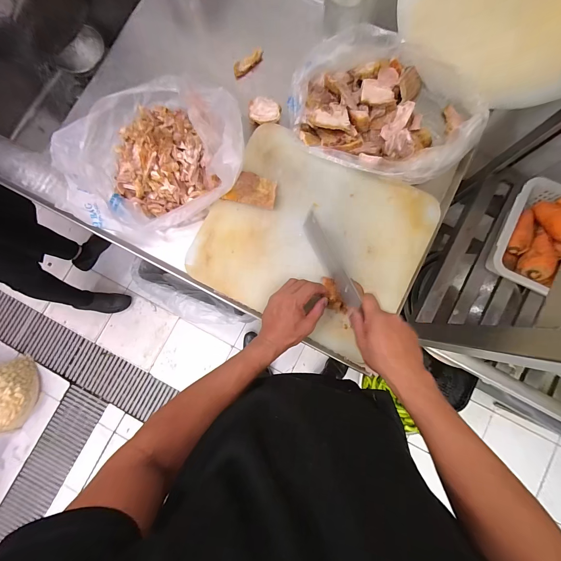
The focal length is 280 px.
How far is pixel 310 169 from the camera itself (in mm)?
543

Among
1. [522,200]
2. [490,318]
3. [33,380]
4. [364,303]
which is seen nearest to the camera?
[364,303]

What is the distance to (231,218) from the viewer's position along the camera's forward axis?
535 mm

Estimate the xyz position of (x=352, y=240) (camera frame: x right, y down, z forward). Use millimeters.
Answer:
(135, -76, 535)

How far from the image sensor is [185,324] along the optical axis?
1.374 meters

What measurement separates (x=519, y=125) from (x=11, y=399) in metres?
1.977

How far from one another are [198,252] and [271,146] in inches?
9.94

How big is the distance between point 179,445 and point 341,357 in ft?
0.994

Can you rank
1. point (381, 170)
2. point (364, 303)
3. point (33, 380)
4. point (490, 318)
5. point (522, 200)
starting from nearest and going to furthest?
point (364, 303) < point (381, 170) < point (522, 200) < point (490, 318) < point (33, 380)

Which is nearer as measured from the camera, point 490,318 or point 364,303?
point 364,303

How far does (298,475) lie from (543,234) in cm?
69.4

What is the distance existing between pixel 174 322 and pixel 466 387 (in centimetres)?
121.1

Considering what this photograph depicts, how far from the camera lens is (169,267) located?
21.25 inches

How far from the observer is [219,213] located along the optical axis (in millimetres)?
534

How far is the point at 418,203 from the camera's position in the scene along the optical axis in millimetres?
541

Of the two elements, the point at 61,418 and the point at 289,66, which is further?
the point at 61,418

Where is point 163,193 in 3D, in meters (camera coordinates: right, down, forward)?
(-0.215, -0.160, 0.520)

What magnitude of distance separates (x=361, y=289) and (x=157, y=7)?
78.5 cm

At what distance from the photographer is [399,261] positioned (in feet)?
1.711

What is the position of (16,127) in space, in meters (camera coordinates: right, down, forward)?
(-0.825, -0.479, 0.887)

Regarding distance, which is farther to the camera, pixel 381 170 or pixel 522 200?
pixel 522 200

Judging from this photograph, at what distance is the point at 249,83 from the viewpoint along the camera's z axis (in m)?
0.612

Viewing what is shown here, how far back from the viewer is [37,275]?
104.2 centimetres
